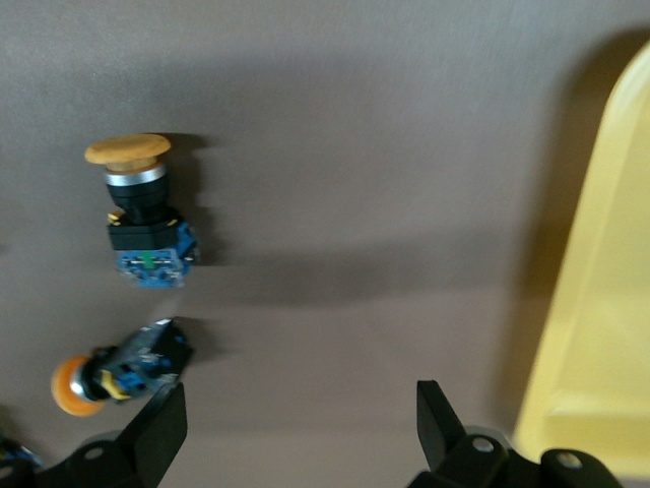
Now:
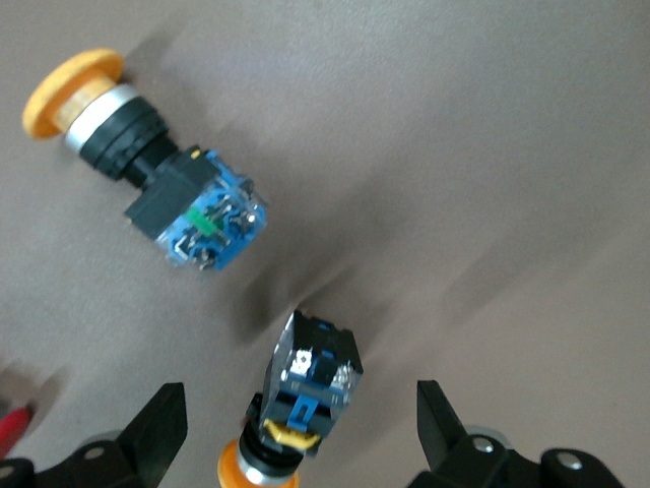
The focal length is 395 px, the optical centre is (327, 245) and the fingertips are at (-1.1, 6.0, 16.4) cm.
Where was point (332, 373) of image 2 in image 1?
[160, 374]
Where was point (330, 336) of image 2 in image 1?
[178, 348]
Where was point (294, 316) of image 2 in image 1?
[168, 322]
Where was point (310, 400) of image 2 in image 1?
[139, 378]
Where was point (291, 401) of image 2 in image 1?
[128, 371]
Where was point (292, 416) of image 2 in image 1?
[121, 378]
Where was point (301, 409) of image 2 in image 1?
[129, 378]
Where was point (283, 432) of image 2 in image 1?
[109, 383]
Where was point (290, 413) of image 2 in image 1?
[122, 376]
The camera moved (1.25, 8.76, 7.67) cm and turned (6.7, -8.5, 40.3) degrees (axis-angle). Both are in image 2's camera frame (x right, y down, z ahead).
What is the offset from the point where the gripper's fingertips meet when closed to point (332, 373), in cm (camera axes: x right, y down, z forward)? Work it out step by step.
Same point in image 1: (160, 374)
Lens distortion: small
With the camera's turn undone = (160, 374) rotated by (-6.7, 8.5, -40.3) degrees = (353, 480)
Disparity in y = 480 − 373 = 107 px
Pixels from centre = 480 − 245 = 235 px
Depth = (focal length × move down − pixels from centre × move ahead) / disparity = (395 × 8.76 − 235 × 7.67) / 107 = (3460.2 − 1802.45) / 107 = 1657.75 / 107 = 15.5 cm
Right of the camera = (x − centre x) × depth / focal length = (332 − 327) × 15.5 / 395 = 0.2 cm
Down from the camera = (y − centre y) × depth / focal length = (373 − 245) × 15.5 / 395 = 5.0 cm
Offset = (right, down, depth) − fingertips = (0.2, 5.0, 15.5) − (-1.1, 6.0, 16.4) = (1.3, -1.0, -0.9) cm
Would closing now pinch that exact spot? maybe
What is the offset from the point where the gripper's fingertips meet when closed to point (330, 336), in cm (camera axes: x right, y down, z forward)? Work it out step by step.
Same point in image 1: (178, 348)
Lens distortion: small
With the camera's turn undone = (178, 348) rotated by (-6.7, 8.5, -40.3) degrees = (350, 447)
Disparity in y = 447 − 336 = 111 px
Pixels from centre = 447 − 245 = 202 px
Depth = (focal length × move down − pixels from centre × move ahead) / disparity = (395 × 8.76 − 202 × 7.67) / 111 = (3460.2 − 1549.34) / 111 = 1910.86 / 111 = 17.2 cm
Right of the camera = (x − centre x) × depth / focal length = (330 − 327) × 17.2 / 395 = 0.1 cm
Down from the camera = (y − centre y) × depth / focal length = (336 − 245) × 17.2 / 395 = 4.0 cm
Offset = (right, down, depth) − fingertips = (0.1, 4.0, 17.2) − (-1.1, 6.0, 16.4) = (1.2, -2.0, 0.8) cm
Would closing now pinch that exact spot? no
